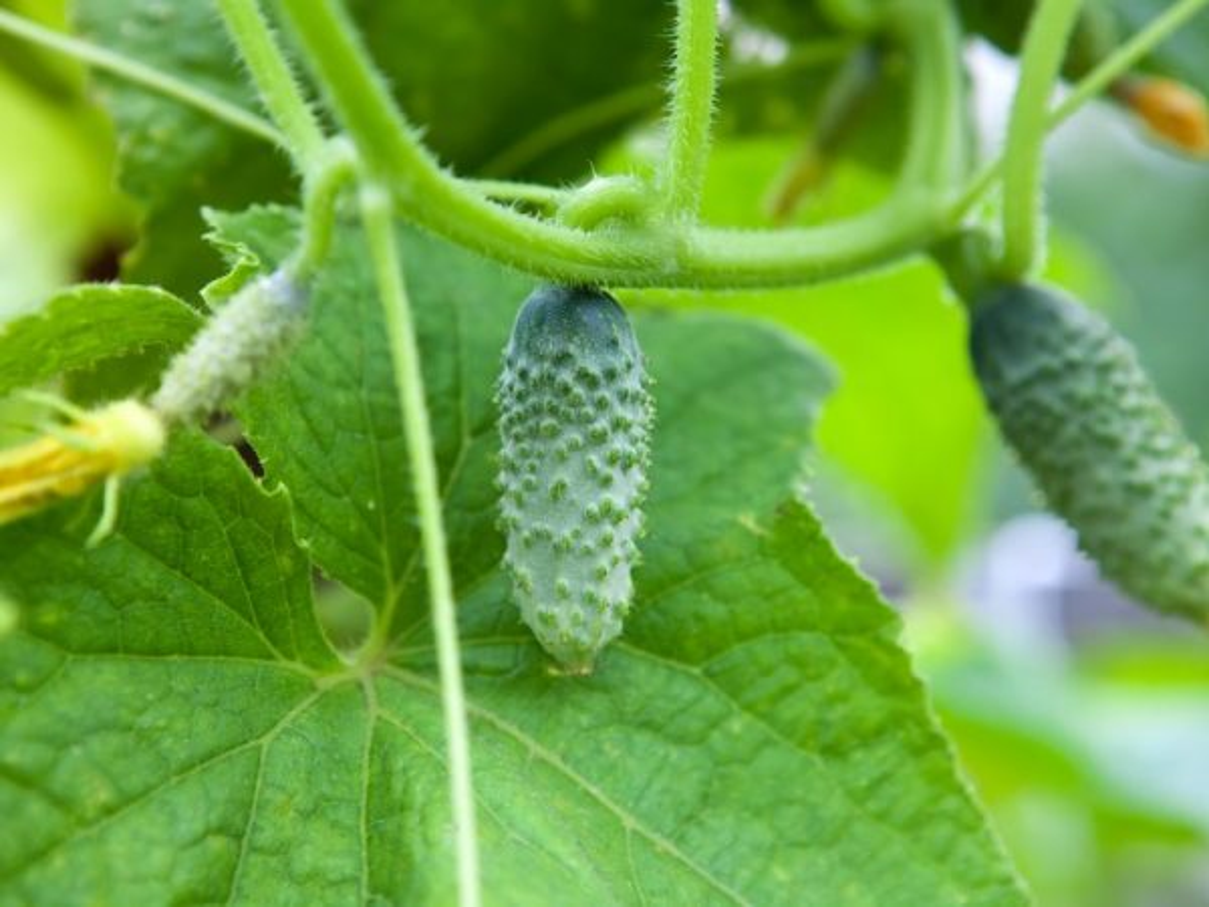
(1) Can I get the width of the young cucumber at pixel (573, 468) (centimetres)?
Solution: roughly 2.1 centimetres
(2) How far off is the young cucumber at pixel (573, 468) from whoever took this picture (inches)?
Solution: roughly 15.4 inches
